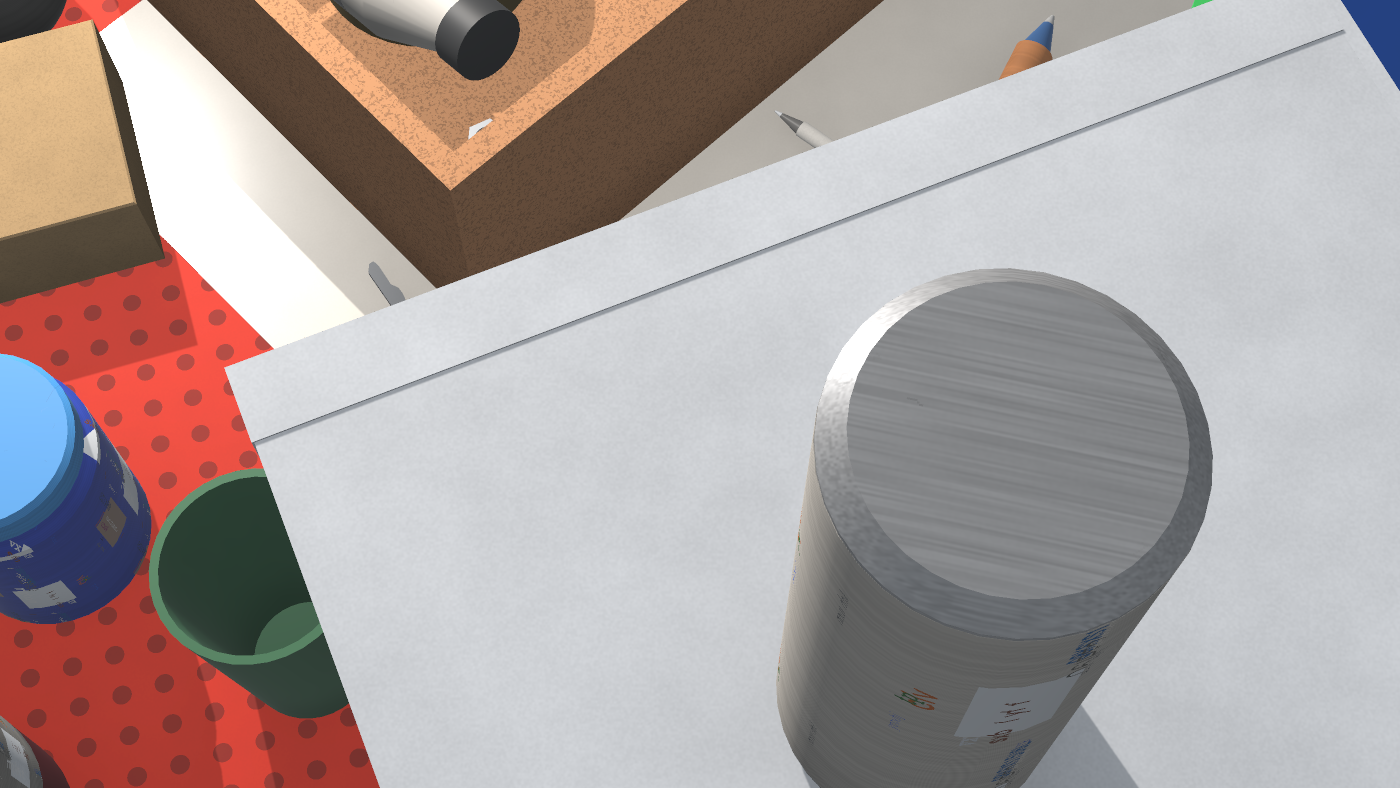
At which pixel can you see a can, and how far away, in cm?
(981,527), 26.1 cm

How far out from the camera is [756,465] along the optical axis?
407 mm

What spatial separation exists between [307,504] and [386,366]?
3.3 centimetres

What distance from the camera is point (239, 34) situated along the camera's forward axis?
789 millimetres

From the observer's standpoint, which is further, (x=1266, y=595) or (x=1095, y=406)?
(x=1266, y=595)

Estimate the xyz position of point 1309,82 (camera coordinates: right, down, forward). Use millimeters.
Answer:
(133, -68, 443)

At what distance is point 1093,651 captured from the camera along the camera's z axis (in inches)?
10.79

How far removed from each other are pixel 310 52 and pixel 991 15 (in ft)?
1.01

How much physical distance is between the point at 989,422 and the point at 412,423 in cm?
17.3

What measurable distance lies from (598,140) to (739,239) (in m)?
0.35

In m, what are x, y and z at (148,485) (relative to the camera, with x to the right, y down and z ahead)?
(-0.215, 0.036, 0.790)

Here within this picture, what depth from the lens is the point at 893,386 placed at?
268mm

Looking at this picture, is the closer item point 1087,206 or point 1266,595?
point 1266,595

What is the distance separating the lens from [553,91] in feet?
2.37

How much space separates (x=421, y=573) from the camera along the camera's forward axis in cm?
39.8

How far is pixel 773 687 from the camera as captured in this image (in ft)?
1.28

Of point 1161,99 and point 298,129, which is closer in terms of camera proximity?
point 1161,99

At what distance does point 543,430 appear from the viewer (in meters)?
0.41
